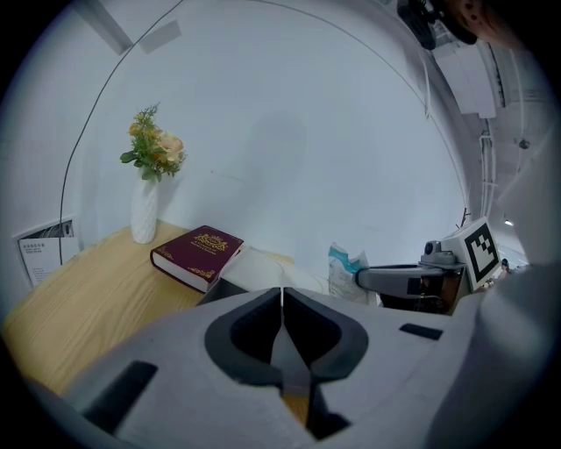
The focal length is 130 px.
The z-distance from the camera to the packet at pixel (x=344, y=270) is 164 millimeters.
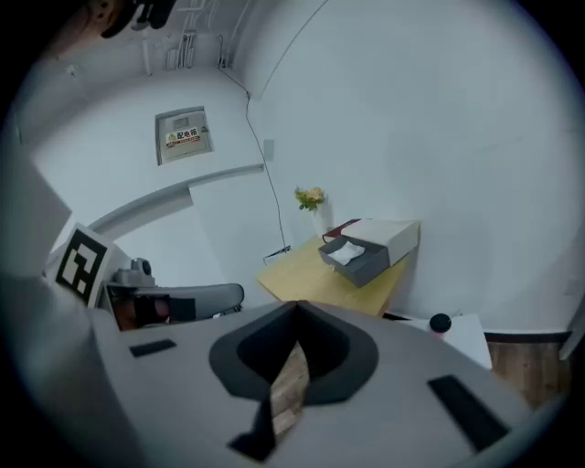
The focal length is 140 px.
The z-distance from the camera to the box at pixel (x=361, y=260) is 418 millimeters.
